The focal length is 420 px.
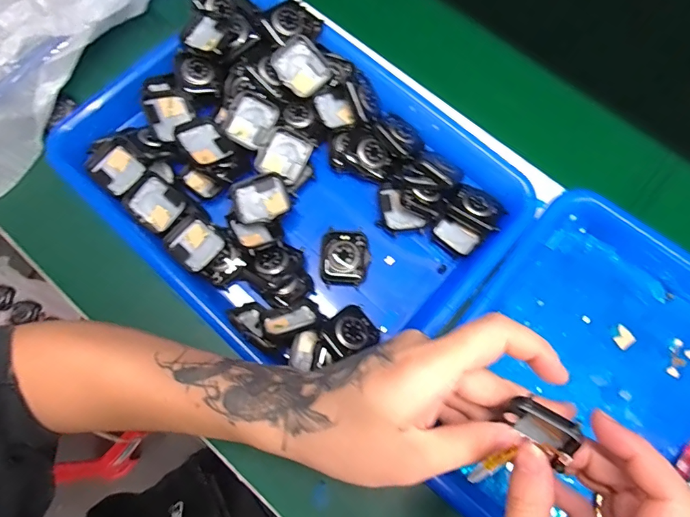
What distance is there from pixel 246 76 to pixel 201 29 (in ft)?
0.204

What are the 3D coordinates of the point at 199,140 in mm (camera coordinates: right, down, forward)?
(-118, -96, 344)

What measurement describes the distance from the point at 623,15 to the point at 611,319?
2.838 feet

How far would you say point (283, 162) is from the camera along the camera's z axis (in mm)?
354

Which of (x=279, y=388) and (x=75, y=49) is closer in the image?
(x=279, y=388)

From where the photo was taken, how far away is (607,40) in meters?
0.922

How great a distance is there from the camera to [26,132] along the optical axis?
0.361 m

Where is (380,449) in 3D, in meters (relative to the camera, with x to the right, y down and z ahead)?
(0.017, 0.089, 0.197)

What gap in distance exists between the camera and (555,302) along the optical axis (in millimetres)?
331

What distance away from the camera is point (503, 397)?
217 millimetres

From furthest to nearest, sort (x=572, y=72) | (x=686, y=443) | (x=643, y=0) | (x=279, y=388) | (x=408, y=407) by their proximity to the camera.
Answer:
(x=572, y=72) → (x=643, y=0) → (x=686, y=443) → (x=279, y=388) → (x=408, y=407)

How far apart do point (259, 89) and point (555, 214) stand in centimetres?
25.9

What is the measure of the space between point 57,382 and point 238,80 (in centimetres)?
25.9

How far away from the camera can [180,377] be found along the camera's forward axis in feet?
0.792

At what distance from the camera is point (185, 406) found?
0.766 feet

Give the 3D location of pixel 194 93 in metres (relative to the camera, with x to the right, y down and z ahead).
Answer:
(-0.126, -0.138, 0.355)

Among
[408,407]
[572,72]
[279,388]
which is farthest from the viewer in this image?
[572,72]

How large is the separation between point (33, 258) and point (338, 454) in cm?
35.7

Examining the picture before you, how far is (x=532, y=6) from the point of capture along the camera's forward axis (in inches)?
35.88

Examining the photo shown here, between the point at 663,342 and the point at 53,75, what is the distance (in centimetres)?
53.9

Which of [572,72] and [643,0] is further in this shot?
[572,72]

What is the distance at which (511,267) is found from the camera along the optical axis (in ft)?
1.050

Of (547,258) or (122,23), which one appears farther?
(122,23)
